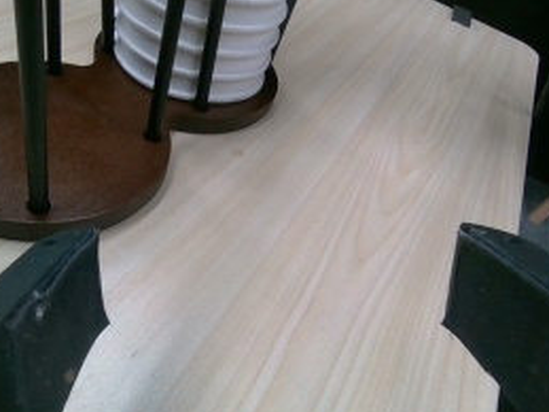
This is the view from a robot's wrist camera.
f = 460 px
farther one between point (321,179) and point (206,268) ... Point (321,179)
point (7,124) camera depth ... 19 cm
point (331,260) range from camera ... 21 cm
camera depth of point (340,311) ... 19 cm
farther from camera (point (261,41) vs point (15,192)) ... Point (261,41)
